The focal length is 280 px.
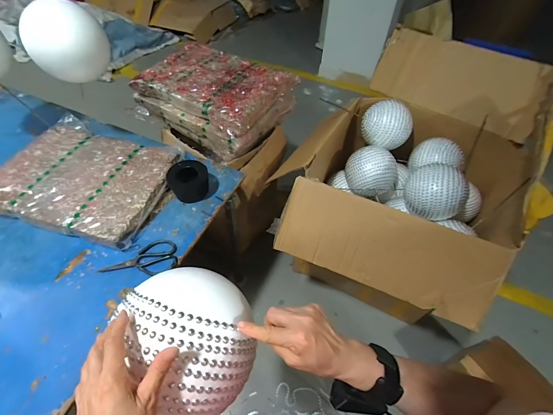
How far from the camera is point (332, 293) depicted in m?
1.442

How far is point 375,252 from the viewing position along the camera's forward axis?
91.3 centimetres

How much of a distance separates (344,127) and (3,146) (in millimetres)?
1337

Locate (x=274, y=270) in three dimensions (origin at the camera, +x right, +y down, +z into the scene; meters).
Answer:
(-0.011, 0.340, 1.524)

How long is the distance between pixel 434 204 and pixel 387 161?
0.248 metres

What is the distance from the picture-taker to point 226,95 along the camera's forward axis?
3.327 ft

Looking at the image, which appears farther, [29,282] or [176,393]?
[29,282]

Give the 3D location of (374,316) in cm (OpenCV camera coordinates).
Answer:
(49.4, 54.6, 142.3)

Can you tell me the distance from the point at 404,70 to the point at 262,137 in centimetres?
69.3

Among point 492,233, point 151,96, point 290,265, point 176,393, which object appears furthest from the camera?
point 290,265

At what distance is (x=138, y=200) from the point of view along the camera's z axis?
31.60 inches

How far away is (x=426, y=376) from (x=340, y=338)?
0.115 meters

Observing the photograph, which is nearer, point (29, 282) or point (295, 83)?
point (29, 282)

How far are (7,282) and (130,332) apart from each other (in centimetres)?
64.1

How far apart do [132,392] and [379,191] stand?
1067 mm

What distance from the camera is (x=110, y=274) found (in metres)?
0.718

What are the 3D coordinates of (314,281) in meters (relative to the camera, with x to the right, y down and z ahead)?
(0.199, 0.388, 1.478)

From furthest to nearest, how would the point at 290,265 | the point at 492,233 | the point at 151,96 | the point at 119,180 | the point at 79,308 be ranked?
the point at 290,265
the point at 151,96
the point at 492,233
the point at 119,180
the point at 79,308

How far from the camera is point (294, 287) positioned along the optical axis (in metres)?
1.504

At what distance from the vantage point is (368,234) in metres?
0.913

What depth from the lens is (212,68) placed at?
1.129 metres

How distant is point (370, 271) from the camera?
918mm
